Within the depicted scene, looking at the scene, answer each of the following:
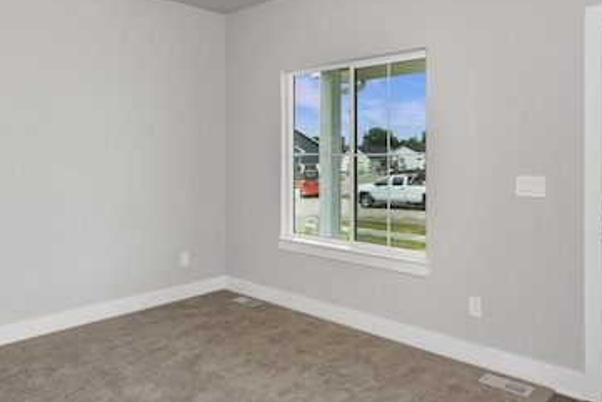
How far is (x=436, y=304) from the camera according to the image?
338 centimetres

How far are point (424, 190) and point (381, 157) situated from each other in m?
0.49

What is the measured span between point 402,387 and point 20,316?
2.79 metres

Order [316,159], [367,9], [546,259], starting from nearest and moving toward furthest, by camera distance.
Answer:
[546,259] < [367,9] < [316,159]

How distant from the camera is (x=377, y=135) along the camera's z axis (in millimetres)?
3815

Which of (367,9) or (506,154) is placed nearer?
(506,154)

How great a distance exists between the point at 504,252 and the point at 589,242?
0.51 metres

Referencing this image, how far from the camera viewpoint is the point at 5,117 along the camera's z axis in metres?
3.72

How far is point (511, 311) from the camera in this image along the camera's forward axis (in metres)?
2.99

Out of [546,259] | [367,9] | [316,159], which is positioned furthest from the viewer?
[316,159]

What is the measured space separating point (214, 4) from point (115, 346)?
116 inches

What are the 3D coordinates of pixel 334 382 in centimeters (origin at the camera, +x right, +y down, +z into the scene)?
(21, 105, 302)

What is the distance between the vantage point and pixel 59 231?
405cm

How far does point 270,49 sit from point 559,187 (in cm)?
277

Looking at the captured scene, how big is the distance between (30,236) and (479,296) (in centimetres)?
322

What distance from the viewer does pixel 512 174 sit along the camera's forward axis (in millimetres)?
2926

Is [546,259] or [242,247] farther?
[242,247]

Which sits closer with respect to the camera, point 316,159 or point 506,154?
point 506,154

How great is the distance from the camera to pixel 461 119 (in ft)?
10.3

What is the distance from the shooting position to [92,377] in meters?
3.22

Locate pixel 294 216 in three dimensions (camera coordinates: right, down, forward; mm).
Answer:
(-46, 124, 4558)

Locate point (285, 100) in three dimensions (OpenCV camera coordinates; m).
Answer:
(-0.12, -0.90, 4.45)

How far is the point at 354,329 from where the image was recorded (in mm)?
3879
